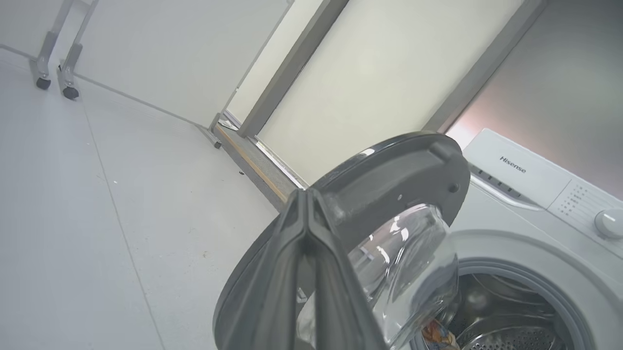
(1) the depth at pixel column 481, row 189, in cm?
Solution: 52.9 cm
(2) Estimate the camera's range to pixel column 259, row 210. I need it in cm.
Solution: 144.2 cm
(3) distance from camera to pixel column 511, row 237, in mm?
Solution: 485 mm
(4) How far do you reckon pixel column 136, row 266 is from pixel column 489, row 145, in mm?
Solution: 990 mm
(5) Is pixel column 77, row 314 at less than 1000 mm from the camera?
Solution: yes
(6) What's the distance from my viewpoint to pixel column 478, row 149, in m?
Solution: 0.556 m
